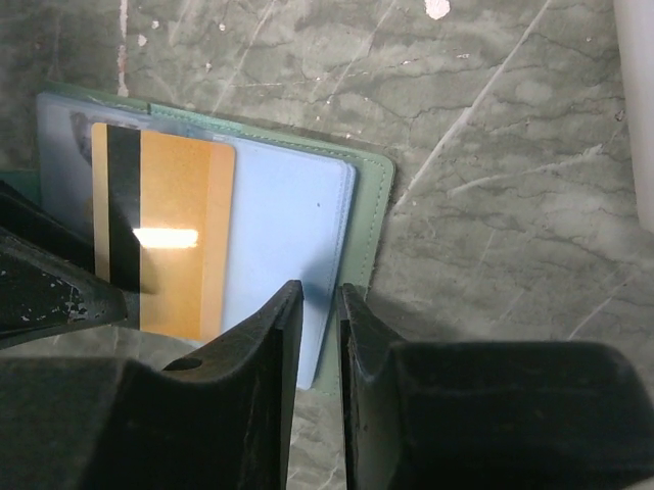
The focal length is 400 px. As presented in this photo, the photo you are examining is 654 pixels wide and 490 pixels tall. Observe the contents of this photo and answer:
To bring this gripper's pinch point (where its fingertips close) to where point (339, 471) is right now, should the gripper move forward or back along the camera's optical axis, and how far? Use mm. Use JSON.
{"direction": "forward", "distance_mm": 37}

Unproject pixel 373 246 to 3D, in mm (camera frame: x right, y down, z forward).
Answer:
(14, 2, 147)

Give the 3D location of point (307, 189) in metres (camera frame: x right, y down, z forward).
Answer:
(-0.010, -0.019, 0.143)

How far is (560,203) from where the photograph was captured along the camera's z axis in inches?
5.08

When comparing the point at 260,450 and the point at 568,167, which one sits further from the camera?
the point at 568,167

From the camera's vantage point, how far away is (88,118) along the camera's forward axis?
15.8 centimetres

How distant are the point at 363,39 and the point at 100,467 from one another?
0.136 metres

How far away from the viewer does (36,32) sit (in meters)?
0.168

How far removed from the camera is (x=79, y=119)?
0.523 feet

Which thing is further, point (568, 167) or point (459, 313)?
point (459, 313)

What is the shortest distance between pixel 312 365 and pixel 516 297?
8.4cm

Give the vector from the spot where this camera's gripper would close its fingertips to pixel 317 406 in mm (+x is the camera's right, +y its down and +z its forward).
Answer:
(-5, 57, 30)

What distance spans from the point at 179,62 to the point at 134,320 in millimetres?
109

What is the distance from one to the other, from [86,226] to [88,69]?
0.066 m

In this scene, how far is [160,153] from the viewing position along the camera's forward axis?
0.150 meters

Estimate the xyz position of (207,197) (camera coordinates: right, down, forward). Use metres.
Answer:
(-0.048, -0.017, 0.153)

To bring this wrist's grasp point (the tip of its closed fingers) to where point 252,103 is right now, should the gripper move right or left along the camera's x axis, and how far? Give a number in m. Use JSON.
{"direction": "left", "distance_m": 0.027}

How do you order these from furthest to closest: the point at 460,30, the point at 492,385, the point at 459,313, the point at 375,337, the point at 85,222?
1. the point at 85,222
2. the point at 459,313
3. the point at 460,30
4. the point at 375,337
5. the point at 492,385

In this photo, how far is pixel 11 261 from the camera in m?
0.133

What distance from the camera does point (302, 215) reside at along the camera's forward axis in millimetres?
147

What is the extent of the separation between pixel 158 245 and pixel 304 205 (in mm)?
64

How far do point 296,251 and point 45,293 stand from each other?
0.089 metres

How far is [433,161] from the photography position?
137 mm

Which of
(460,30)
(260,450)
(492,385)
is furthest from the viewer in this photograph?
(460,30)

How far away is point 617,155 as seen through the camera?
12.1 cm

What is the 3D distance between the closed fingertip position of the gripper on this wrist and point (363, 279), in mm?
15

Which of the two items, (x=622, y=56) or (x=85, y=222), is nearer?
(x=622, y=56)
